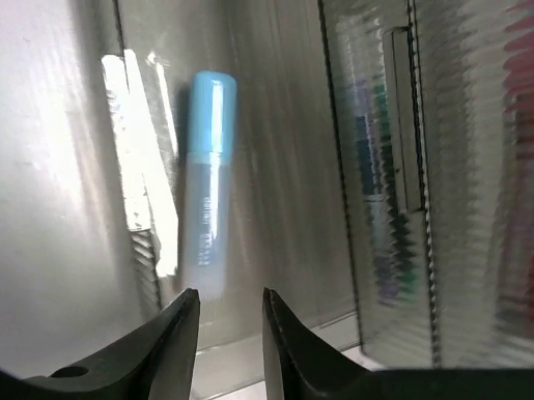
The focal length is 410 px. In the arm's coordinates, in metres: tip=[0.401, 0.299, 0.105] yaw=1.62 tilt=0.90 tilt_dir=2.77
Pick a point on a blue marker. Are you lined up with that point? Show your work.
Blue marker: pixel (213, 94)
Spot straight below the gripper: (163, 269)
Offset right in the image ≈ 0.017 m
Offset up in the image ≈ 0.089 m
Image right, in the arm's axes = (cos(yaw), sin(yaw)) = (cos(1.62), sin(1.62)) = (-0.049, 0.999)
Image up, in the arm's axes = (-sin(yaw), cos(yaw)) = (-0.999, -0.049)
Move = offset right × image right + offset up × image up = 0.017 × (-0.049, 0.999) + 0.089 × (-0.999, -0.049) = (-0.090, 0.013) m
Goal = tip + move = (0.401, 0.299) + (-0.090, 0.013) = (0.311, 0.312) m
Length of the move = √((-0.090)² + 0.013²) = 0.091 m
Lined up (within 0.02 m)? 0.091 ≥ 0.02, so no
